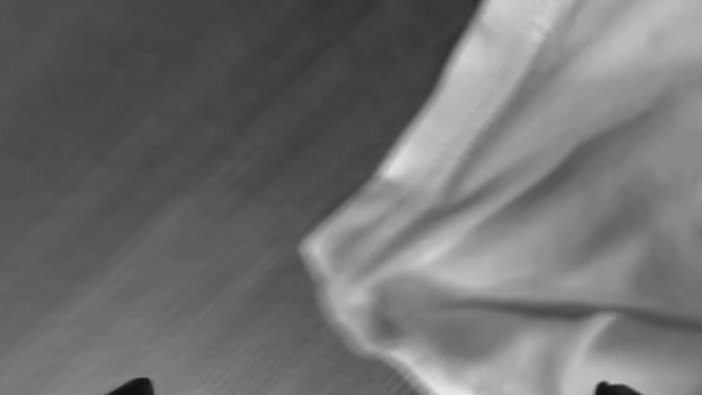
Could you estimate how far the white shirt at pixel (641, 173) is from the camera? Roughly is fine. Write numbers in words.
Twelve centimetres.

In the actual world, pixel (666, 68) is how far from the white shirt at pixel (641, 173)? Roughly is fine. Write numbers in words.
Three centimetres.

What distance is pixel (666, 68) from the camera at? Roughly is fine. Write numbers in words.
Twelve centimetres.

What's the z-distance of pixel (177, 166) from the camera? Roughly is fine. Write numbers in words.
Fifteen centimetres.

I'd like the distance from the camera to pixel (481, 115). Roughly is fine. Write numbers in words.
Thirteen centimetres.

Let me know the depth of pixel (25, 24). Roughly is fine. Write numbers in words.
Sixteen centimetres.

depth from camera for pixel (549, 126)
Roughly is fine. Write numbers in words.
Thirteen centimetres.

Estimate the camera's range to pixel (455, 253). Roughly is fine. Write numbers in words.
Thirteen centimetres.

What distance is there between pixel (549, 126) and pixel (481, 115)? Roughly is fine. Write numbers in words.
Two centimetres.

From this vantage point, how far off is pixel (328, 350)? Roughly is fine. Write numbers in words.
Fourteen centimetres.

